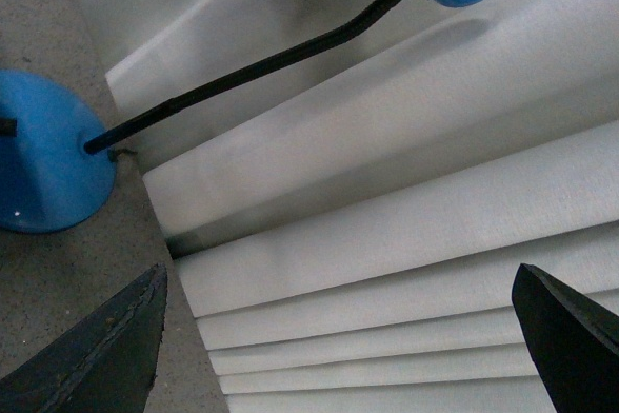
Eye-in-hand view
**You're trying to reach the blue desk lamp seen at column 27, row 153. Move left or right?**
left

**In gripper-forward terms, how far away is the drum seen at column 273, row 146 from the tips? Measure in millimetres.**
not in frame

